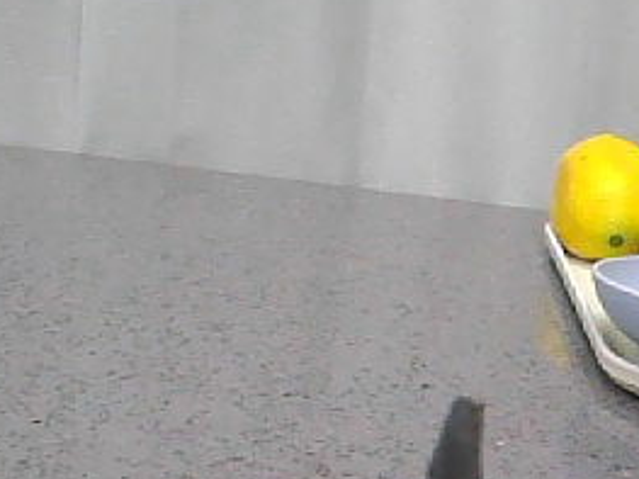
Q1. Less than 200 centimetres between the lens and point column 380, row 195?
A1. Yes

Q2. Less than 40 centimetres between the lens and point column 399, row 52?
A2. No

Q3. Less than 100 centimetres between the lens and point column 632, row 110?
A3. Yes

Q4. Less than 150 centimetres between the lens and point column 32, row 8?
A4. Yes

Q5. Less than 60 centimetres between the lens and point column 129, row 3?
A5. No

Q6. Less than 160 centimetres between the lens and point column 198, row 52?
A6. Yes

